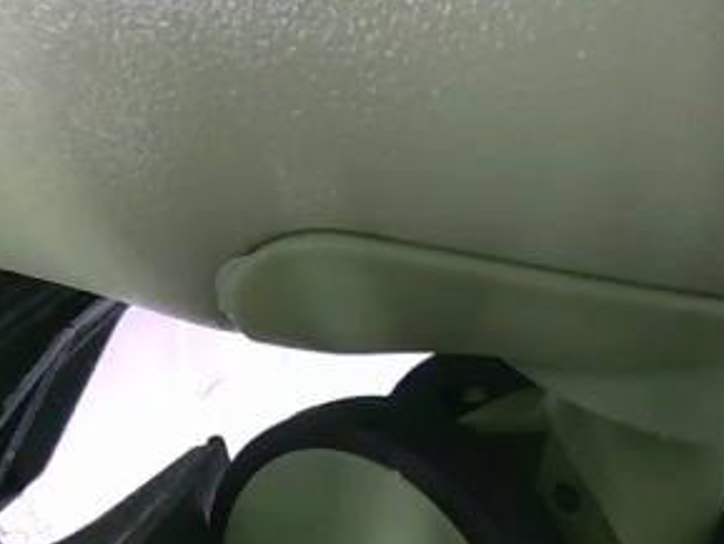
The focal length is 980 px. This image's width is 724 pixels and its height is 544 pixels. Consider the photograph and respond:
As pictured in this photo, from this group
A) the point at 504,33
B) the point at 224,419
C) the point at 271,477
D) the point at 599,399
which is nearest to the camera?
the point at 504,33

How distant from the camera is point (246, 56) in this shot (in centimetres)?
7.4

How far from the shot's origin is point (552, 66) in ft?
0.222

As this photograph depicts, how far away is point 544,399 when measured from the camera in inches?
4.27

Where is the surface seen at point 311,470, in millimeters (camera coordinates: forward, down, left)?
(115, 23, 6)

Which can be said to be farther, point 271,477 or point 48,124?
point 271,477

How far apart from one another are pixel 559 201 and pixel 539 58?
0.012 metres

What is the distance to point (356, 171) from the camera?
78mm

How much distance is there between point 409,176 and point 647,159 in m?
0.018

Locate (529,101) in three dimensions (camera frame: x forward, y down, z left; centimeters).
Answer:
(7.0, -1.2, -1.2)

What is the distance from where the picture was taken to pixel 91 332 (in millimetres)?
236

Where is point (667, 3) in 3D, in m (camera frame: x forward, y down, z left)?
(0.063, -0.018, -0.020)

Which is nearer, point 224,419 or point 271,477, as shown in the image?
point 271,477

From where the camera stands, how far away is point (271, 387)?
338 millimetres

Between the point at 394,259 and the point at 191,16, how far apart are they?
2.5 centimetres

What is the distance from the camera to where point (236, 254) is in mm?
88

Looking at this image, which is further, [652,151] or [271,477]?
[271,477]

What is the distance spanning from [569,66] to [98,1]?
34mm

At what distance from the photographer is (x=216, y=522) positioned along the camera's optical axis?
13.3 cm

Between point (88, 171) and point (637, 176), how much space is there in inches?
1.77

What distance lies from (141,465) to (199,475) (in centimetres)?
23.6

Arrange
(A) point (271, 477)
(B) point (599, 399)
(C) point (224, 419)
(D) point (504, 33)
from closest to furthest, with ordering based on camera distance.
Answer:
(D) point (504, 33), (B) point (599, 399), (A) point (271, 477), (C) point (224, 419)

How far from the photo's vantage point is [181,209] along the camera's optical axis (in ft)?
0.281
